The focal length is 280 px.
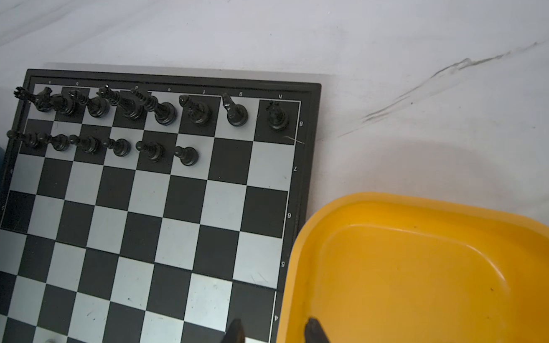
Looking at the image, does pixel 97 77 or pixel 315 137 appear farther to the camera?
pixel 97 77

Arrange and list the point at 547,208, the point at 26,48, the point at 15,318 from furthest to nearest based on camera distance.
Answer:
the point at 26,48, the point at 15,318, the point at 547,208

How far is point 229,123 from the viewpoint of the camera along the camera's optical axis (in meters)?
0.242

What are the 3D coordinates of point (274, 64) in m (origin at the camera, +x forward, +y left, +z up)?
(0.268, 0.000, 0.095)

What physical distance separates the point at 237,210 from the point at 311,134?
0.274 ft

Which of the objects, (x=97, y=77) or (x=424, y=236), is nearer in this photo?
(x=424, y=236)

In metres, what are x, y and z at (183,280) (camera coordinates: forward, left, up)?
(0.231, 0.076, -0.085)

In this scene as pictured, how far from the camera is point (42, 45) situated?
0.333 m

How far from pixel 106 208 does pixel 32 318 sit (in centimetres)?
11.6

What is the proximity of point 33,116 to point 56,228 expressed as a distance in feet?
0.385

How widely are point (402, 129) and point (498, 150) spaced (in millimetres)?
71

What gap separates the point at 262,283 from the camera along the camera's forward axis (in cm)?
21.8

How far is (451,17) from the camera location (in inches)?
9.54

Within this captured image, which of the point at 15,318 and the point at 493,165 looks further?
the point at 15,318

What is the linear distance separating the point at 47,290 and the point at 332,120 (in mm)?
297

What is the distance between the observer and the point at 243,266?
223 mm

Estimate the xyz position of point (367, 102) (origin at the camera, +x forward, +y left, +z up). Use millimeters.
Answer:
(245, -80, 56)

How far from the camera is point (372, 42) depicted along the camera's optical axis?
25.3 centimetres

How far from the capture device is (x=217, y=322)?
0.721ft

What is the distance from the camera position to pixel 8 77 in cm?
33.5

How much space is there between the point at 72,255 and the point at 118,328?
0.253 feet

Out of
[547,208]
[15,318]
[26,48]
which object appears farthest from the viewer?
[26,48]

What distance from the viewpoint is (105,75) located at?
27.9 centimetres
